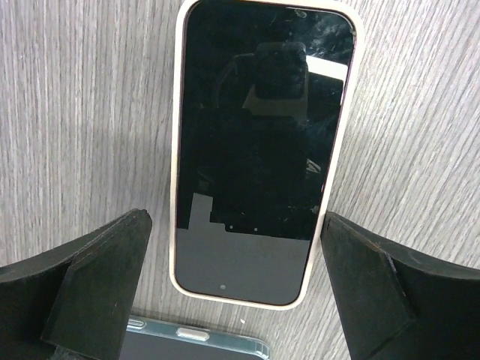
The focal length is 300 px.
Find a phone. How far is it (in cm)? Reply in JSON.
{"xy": [265, 69], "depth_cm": 12.2}
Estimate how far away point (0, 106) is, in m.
0.15
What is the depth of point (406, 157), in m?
0.14
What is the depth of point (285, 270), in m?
0.16
